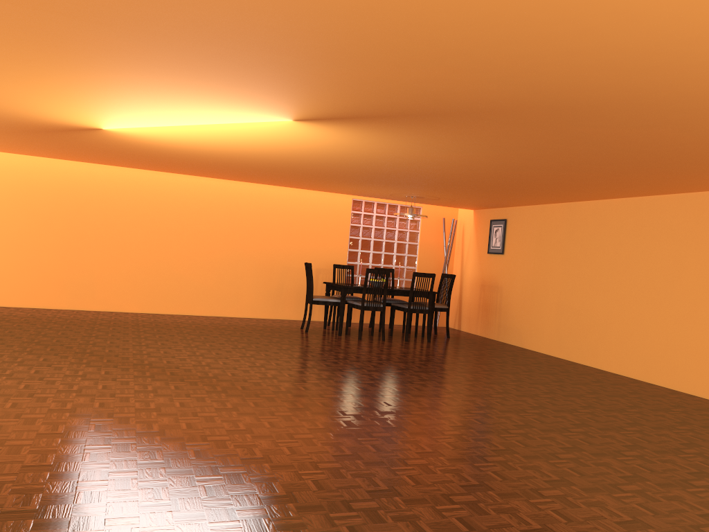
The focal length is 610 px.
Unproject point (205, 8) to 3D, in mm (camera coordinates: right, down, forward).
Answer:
(-509, -881, 2103)

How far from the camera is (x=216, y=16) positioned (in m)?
2.16

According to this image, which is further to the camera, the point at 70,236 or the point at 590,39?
the point at 70,236

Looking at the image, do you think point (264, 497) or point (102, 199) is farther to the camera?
point (102, 199)

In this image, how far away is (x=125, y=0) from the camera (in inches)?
82.3

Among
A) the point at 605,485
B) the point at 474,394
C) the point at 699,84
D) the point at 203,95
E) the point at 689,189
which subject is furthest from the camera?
the point at 689,189

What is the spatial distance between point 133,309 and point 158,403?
4.42 meters

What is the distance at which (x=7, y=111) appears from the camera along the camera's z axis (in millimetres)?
4258

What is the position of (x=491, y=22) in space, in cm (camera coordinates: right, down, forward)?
(45, -80, 201)

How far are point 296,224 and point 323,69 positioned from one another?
18.3 feet

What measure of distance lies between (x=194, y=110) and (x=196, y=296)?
4.41 meters

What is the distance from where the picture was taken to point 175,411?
332cm

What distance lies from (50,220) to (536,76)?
6353 mm

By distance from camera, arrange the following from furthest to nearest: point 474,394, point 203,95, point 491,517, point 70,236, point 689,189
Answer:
point 70,236 → point 689,189 → point 474,394 → point 203,95 → point 491,517

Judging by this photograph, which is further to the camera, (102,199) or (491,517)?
(102,199)

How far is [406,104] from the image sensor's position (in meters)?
3.15

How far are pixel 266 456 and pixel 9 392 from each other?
1.68 meters

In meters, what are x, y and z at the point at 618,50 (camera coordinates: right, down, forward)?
(0.93, -0.76, 2.16)

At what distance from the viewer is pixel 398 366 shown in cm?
530

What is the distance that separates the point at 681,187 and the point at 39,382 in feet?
16.3

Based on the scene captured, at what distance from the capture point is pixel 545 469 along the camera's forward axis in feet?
9.40

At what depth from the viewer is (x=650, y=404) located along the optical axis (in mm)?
4611

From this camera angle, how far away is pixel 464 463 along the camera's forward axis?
2856mm
